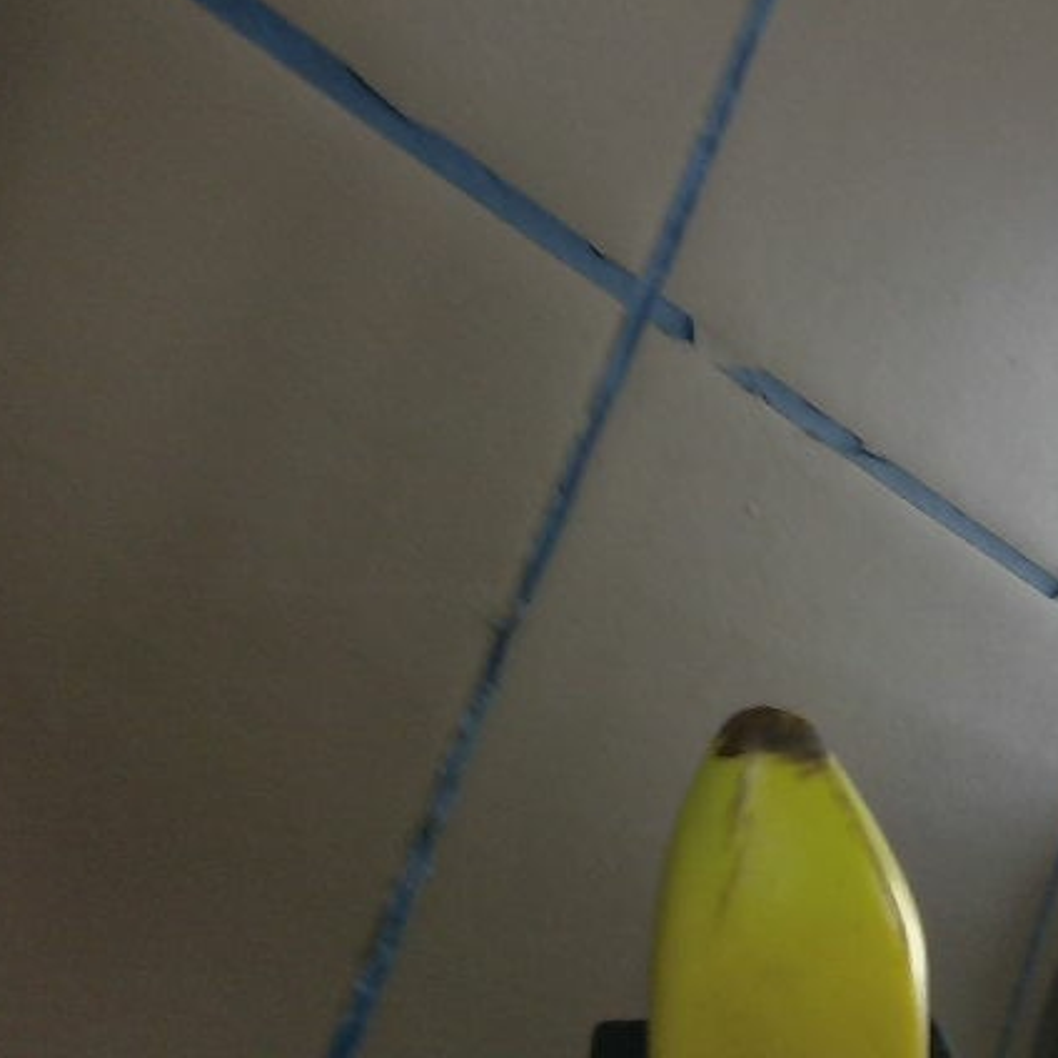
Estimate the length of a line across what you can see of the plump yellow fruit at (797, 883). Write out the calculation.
Actual size ≈ 3.0 cm
Opposite edges: (664, 883), (907, 883)
Size in pixels = 907 - 664 = 243 px
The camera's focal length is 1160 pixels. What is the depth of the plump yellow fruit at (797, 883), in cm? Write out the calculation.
Distance = focal length * actual size / size in pixels = 1160 * 3.0 / 243 = 14.3 cm
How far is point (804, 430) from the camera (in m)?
0.432
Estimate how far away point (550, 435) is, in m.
0.356
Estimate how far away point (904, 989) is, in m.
0.133
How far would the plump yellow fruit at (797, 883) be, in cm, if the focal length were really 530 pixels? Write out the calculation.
Distance = focal length * actual size / size in pixels = 530 * 3.0 / 243 = 6.5 cm
